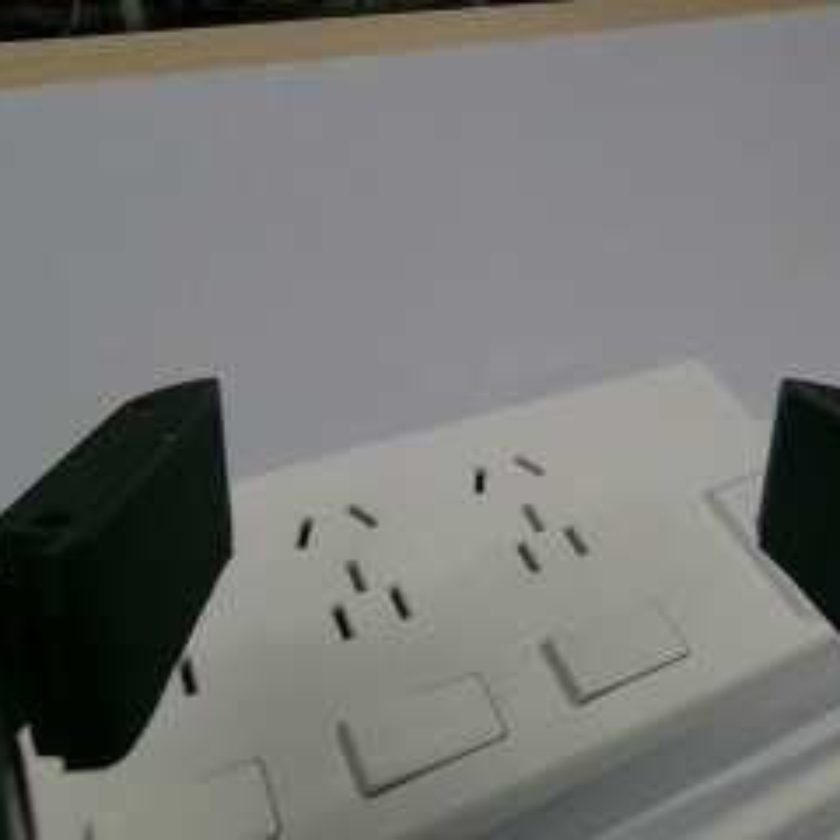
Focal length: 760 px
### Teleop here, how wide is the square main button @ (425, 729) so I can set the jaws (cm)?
Around 1.3 centimeters, I'd say.

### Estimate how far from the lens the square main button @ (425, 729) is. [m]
I'd say 0.144 meters.

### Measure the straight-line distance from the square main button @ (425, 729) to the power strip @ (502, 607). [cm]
Best guess: 3.2 centimeters.

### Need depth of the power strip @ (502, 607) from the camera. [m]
Around 0.164 meters.

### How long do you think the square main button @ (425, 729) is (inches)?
1.1 inches, roughly.

